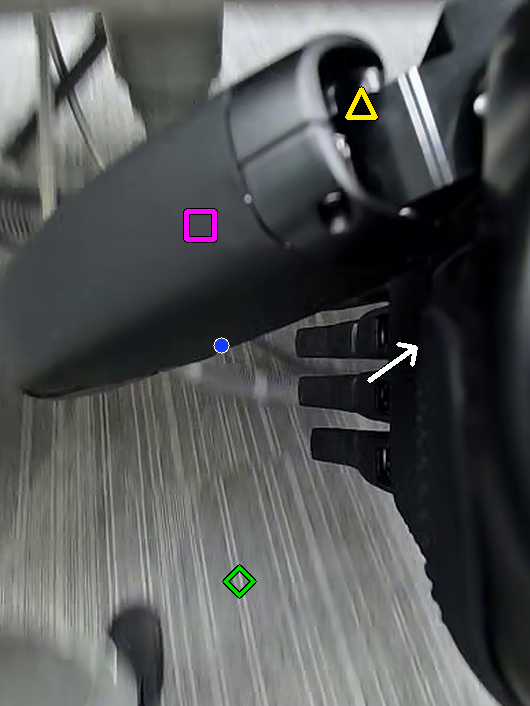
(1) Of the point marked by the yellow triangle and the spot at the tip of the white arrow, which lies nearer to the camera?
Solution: The point marked by the yellow triangle, it seems.
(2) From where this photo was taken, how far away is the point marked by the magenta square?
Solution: The depth is 5cm.
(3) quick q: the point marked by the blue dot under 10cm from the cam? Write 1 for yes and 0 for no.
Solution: 1
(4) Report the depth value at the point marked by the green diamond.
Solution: The depth is 56cm.
